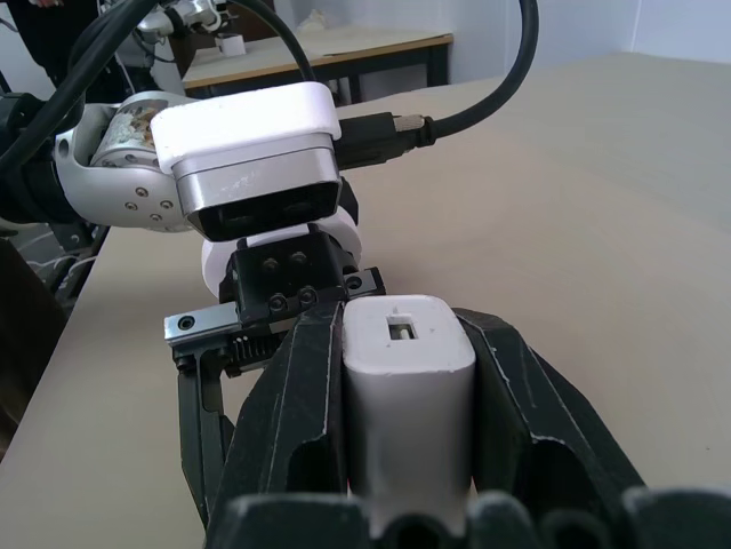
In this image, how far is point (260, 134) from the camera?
0.359 feet

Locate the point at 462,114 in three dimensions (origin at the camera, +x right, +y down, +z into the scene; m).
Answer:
(0.033, -0.050, 0.145)

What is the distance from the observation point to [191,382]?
145 mm

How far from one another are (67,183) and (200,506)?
0.165 meters

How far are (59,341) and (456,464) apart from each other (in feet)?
0.930

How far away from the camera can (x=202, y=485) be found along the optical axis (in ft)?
0.397

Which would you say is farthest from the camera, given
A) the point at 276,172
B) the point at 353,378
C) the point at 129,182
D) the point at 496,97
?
the point at 129,182

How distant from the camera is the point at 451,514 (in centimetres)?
7.6

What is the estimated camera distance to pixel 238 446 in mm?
59

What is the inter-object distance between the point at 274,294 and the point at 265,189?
0.052m

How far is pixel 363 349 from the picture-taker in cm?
7.5

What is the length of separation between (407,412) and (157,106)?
0.207 m

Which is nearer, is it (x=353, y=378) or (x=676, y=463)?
(x=353, y=378)

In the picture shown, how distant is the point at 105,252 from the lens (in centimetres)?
37.6

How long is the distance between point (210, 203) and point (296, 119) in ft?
0.097

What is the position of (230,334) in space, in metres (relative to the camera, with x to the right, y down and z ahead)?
(-0.044, 0.021, 0.153)

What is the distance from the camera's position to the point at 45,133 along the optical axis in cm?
14.7

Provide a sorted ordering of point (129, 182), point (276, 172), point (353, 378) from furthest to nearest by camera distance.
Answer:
point (129, 182)
point (276, 172)
point (353, 378)

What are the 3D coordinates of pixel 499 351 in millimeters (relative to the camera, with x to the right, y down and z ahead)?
(22, 13, 71)

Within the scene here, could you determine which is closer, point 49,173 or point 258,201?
point 258,201

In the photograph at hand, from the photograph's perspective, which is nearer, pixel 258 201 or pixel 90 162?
pixel 258 201

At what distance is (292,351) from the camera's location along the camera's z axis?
0.236 feet

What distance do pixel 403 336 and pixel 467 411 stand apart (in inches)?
0.64
